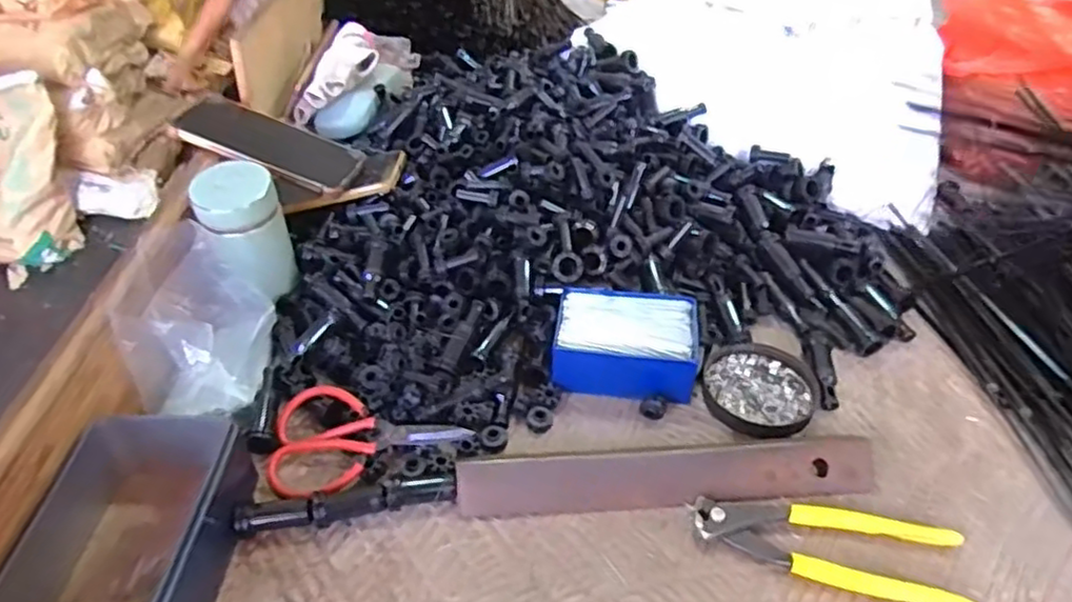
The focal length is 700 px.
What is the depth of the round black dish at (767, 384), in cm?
55.0
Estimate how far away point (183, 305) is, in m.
0.493
